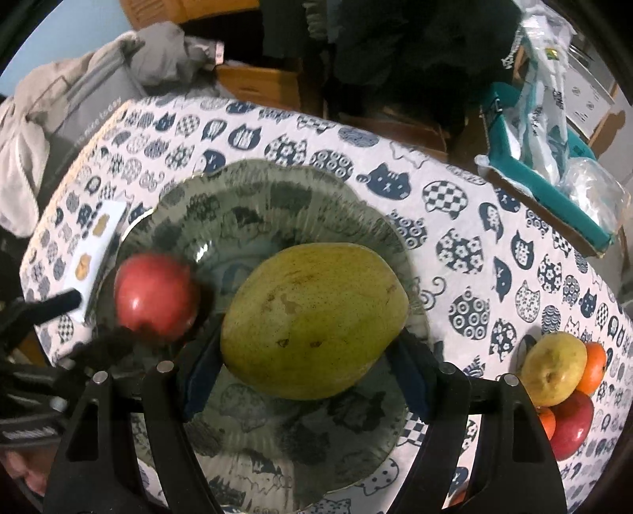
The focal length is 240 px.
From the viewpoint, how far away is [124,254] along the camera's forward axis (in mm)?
172

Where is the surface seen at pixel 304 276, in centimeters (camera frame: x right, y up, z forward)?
(-0.1, -0.7, 8.6)

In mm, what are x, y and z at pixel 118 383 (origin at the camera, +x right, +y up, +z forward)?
(-69, -47, 60)

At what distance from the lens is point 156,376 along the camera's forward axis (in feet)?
0.213

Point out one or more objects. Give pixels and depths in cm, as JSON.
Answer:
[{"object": "large green mango", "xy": [315, 320], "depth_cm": 8.0}]

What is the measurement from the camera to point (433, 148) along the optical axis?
0.481m

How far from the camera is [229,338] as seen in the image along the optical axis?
0.089 m

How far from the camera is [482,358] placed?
0.439ft

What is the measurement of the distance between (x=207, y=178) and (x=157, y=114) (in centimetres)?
19.6

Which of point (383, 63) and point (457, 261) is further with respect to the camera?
point (383, 63)

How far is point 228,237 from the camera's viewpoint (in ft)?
0.691

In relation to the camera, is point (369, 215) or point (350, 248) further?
point (369, 215)

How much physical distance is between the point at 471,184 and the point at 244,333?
0.212 m

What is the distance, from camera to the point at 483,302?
0.140 m

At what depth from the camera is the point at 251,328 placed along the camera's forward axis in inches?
3.30

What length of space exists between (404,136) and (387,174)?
0.428 metres

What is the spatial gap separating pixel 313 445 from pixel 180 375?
11.7 cm
